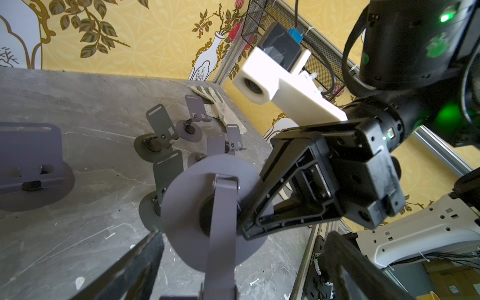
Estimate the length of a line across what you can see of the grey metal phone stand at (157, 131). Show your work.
Actual size ~ 10.1 cm
Edges: (133, 145), (172, 123)
Size in pixels = sqrt((172 - 133)**2 + (145 - 123)**2) = 45 px
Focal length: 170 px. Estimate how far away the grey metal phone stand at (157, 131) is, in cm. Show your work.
Depth = focal length * actual size / size in pixels = 170 * 10.1 / 45 = 38.2 cm
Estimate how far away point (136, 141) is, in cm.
39.4
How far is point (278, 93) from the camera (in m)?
0.118
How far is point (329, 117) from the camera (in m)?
0.120
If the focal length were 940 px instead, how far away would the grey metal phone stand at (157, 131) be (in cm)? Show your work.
Depth = focal length * actual size / size in pixels = 940 * 10.1 / 45 = 211.0 cm
